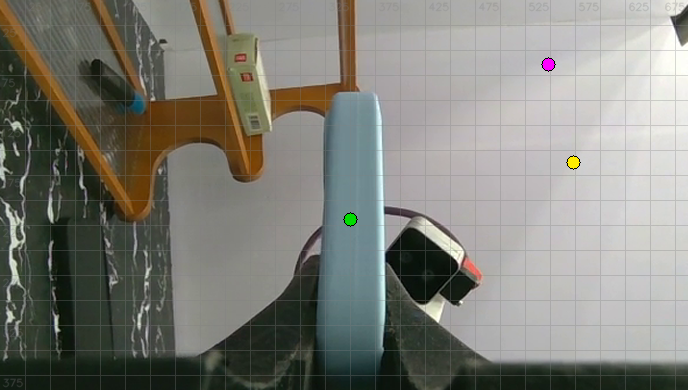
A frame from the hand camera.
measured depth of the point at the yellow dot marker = 88.5 centimeters
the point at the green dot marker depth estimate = 10.4 centimeters
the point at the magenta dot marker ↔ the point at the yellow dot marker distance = 19.3 centimeters
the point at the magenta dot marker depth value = 93.4 centimeters
